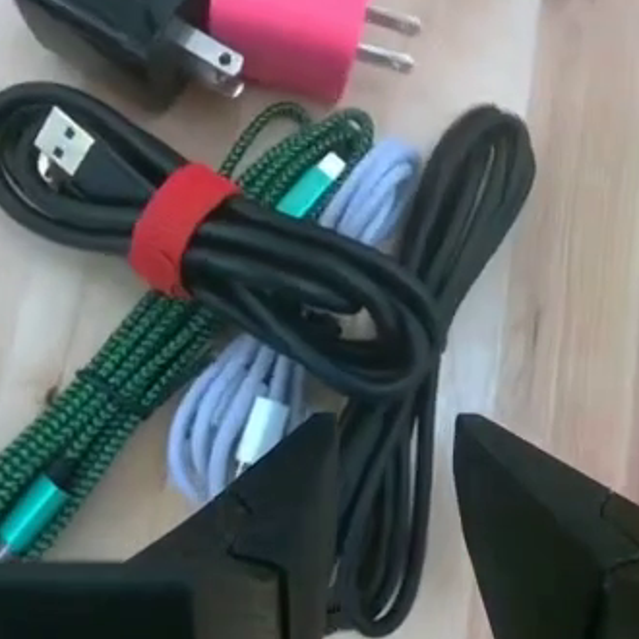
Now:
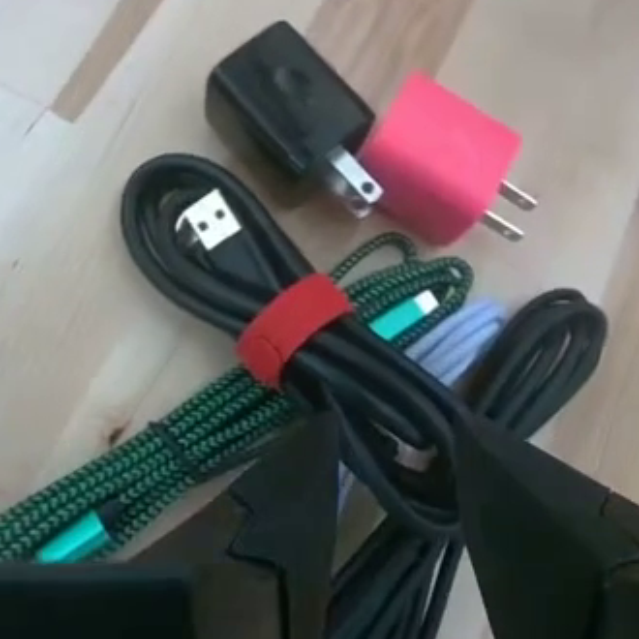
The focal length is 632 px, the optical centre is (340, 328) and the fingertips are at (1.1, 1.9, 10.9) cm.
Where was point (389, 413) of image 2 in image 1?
[313, 290]
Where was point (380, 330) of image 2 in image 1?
[289, 209]
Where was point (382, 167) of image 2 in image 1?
[234, 32]
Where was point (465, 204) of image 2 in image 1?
[336, 44]
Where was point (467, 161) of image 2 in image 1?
out of view
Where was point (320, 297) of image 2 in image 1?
[196, 187]
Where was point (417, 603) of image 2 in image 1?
[400, 460]
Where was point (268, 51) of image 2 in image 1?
out of view
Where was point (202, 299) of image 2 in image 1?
[89, 230]
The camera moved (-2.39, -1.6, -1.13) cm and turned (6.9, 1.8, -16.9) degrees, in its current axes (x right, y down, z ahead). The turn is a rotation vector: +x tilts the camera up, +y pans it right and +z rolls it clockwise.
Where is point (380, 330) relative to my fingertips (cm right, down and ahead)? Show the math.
Match in image 1: (289, 209)
Lens distortion: small
Corrected for the turn = (289, 209) rotated by (-6.9, -1.8, 16.9) degrees = (295, 273)
Parallax in x = 295 − 380 = -85 px
Pixels from centre = 295 − 340 = -45 px
Depth = (focal length × move right − pixels from centre × move ahead) ÷ parallax = (632 × (-2.39) − (-45) × (-1.13)) ÷ (-85) = (-1510.48 − 50.85) ÷ (-85) = -1561.33 ÷ (-85) = 18.4 cm
Right of the camera = (x − centre x) × depth ÷ focal length = (380 − 340) × 18.4 ÷ 632 = 1.2 cm
Down from the camera = (y − centre y) × depth ÷ focal length = (330 − 328) × 18.4 ÷ 632 = 0.1 cm
From the fingertips = (right, down, depth) − fingertips = (1.2, 0.1, 18.4) − (1.1, 1.9, 10.9) = (0.1, -1.8, 7.5) cm
If I closed now, would that point be between the fingertips? no
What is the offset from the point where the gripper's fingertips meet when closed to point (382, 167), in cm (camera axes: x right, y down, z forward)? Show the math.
Match in image 1: (234, 32)
Lens distortion: small
Corrected for the turn = (234, 32) rotated by (-6.9, -1.8, 16.9) degrees = (295, 99)
Parallax in x = 295 − 382 = -87 px
Pixels from centre = 295 − 340 = -45 px
Depth = (focal length × move right − pixels from centre × move ahead) ÷ parallax = (632 × (-2.39) − (-45) × (-1.13)) ÷ (-87) = (-1510.48 − 50.85) ÷ (-87) = -1561.33 ÷ (-87) = 17.9 cm
Right of the camera = (x − centre x) × depth ÷ focal length = (382 − 340) × 17.9 ÷ 632 = 1.2 cm
Down from the camera = (y − centre y) × depth ÷ focal length = (167 − 328) × 17.9 ÷ 632 = -4.6 cm
From the fingertips = (right, down, depth) − fingertips = (1.2, -4.6, 17.9) − (1.1, 1.9, 10.9) = (0.1, -6.5, 7.0) cm
If I closed now, would that point be between the fingertips? no
